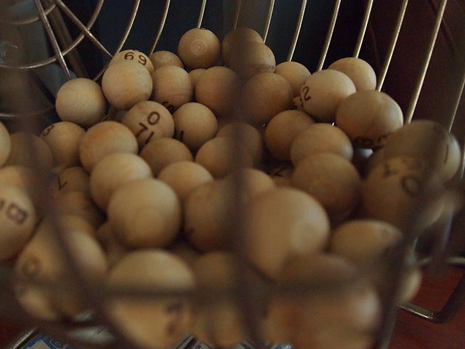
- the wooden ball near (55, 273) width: 2.2 centimetres
